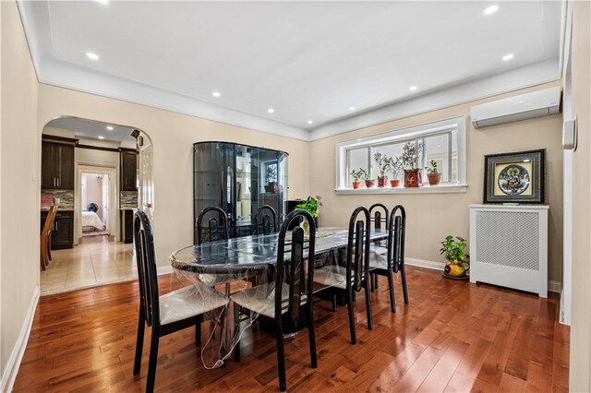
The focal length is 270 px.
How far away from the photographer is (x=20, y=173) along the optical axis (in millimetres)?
2020

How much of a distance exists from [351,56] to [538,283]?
3268 millimetres

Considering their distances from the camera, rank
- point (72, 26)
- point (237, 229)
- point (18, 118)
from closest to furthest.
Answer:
1. point (18, 118)
2. point (72, 26)
3. point (237, 229)

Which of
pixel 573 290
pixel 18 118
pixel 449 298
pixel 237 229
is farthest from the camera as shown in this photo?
pixel 237 229

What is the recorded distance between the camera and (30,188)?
242 cm

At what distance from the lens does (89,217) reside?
8969mm

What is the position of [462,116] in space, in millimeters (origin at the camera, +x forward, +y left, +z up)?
(3775, -2354, 1128)

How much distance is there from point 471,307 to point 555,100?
2.46 metres

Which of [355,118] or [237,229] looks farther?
[355,118]

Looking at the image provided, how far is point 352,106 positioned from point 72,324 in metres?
4.54

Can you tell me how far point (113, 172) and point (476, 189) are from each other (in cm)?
859

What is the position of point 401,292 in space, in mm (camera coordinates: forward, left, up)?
(3111, -1231, -1123)

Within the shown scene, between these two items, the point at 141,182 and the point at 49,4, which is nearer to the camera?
the point at 49,4

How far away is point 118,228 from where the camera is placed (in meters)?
7.02

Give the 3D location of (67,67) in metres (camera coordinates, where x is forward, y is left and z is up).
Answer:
(3.14, 2.67, 1.51)

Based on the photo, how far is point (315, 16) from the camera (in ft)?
7.64

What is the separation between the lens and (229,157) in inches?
168

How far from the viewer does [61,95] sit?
3127 millimetres

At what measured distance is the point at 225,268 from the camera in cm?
158

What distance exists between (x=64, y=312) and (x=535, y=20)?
5.15 meters

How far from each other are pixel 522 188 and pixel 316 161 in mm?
3593

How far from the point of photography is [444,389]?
152cm

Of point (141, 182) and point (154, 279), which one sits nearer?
point (154, 279)
